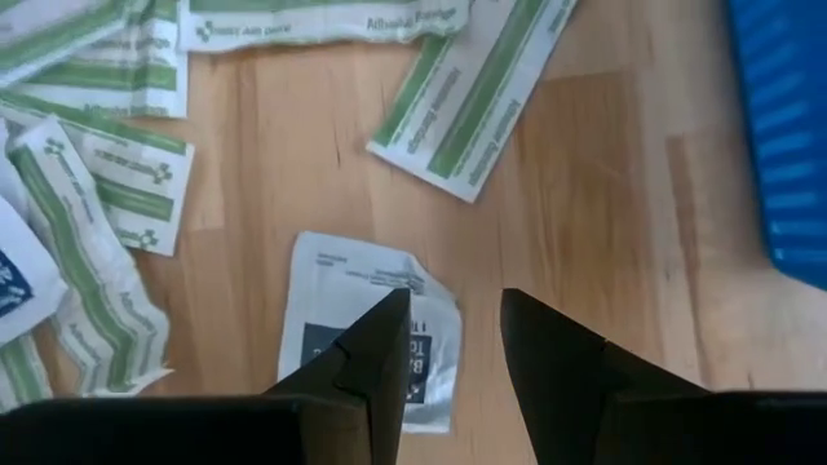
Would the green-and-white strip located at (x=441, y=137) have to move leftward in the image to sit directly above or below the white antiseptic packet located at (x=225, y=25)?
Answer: Yes.
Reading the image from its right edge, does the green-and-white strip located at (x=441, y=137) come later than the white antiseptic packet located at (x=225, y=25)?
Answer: No.
